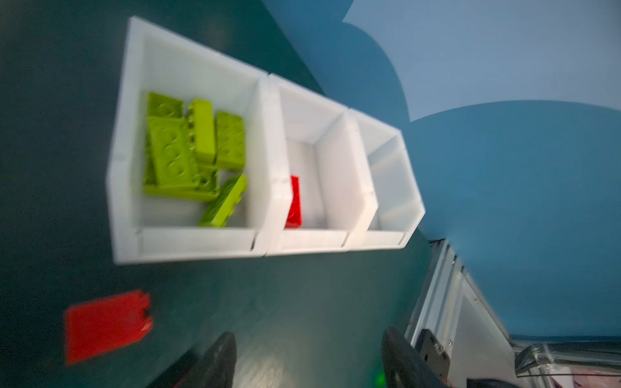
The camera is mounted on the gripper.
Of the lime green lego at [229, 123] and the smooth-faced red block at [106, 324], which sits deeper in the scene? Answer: The more distant is the lime green lego.
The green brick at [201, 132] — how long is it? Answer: 65mm end to end.
